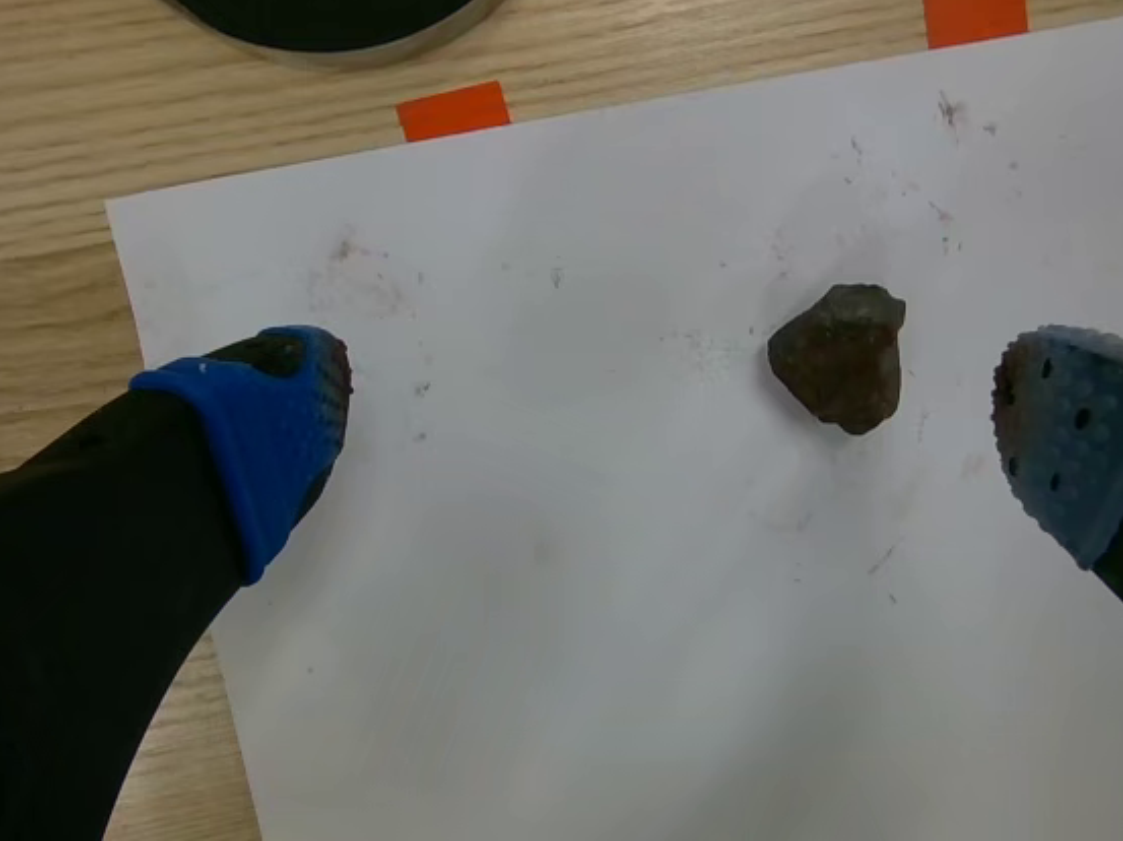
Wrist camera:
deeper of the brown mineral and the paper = paper
